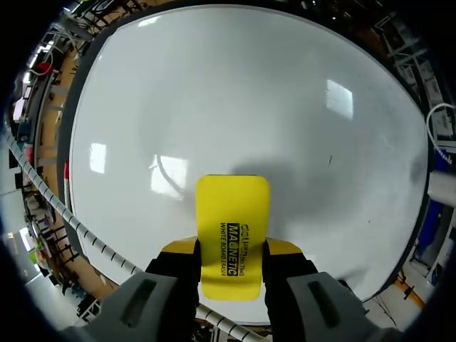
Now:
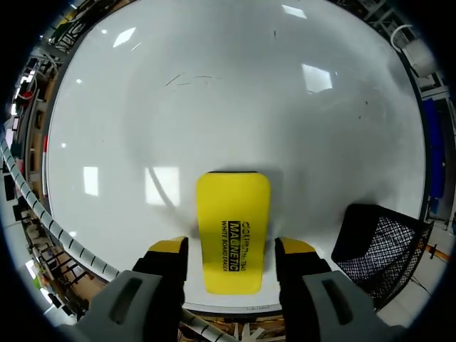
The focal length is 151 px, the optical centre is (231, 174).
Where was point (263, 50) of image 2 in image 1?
[313, 187]
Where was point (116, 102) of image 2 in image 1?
[168, 201]
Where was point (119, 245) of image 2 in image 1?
hidden
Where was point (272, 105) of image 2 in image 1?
[298, 239]
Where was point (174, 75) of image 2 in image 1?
hidden
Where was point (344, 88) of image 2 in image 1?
[357, 216]
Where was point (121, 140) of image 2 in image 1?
[179, 237]
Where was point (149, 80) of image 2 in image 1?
hidden
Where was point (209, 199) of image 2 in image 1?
moved
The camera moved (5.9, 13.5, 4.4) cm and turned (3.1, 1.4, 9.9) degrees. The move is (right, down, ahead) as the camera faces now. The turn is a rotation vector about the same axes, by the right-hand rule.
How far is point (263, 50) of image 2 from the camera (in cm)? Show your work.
Match in image 1: (313, 187)
Lens distortion: too large to triangulate
Depth by eye ≈ 11.3 cm
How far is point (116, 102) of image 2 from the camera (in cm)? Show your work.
Match in image 1: (168, 201)
Lens distortion: too large to triangulate
Depth by eye ≈ 11.8 cm
